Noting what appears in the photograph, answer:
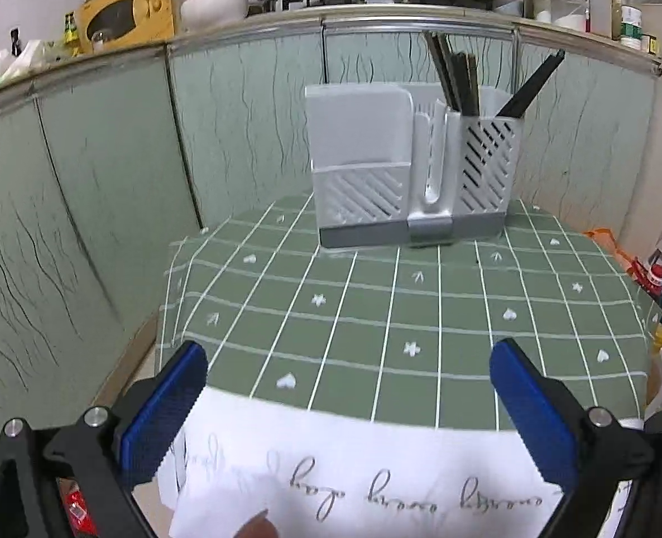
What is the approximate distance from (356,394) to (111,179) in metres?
0.738

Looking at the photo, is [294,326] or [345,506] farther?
[294,326]

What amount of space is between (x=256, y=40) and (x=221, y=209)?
1.714 ft

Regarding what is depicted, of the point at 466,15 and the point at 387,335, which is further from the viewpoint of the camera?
the point at 466,15

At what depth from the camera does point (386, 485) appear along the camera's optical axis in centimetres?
19.5

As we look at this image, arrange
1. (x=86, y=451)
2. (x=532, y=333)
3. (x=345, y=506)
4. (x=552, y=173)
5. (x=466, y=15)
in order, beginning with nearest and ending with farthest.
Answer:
(x=86, y=451), (x=345, y=506), (x=532, y=333), (x=466, y=15), (x=552, y=173)

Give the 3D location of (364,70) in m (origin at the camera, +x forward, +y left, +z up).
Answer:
(0.697, -0.075, 0.460)

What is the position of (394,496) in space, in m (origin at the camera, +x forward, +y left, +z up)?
(0.188, -0.040, -0.152)

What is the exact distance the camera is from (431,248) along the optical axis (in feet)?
1.323

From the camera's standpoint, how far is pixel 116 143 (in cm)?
65.9

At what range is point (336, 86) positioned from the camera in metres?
0.339

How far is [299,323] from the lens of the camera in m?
0.322

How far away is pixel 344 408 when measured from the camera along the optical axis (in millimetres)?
247

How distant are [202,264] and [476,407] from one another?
12.95 inches

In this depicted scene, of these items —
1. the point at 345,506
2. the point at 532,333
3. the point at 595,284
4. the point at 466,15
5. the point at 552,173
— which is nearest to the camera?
the point at 345,506

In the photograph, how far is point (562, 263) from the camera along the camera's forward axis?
0.359 meters

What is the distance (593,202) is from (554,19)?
1.674ft

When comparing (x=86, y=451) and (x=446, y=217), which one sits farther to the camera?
(x=446, y=217)

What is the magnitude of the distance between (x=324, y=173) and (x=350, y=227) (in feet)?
0.242

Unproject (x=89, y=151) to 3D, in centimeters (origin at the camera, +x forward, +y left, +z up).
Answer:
(57.9, 53.0, 24.5)

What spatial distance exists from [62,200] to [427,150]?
0.679m

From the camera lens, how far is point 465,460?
20.3cm

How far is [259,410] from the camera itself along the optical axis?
0.814ft
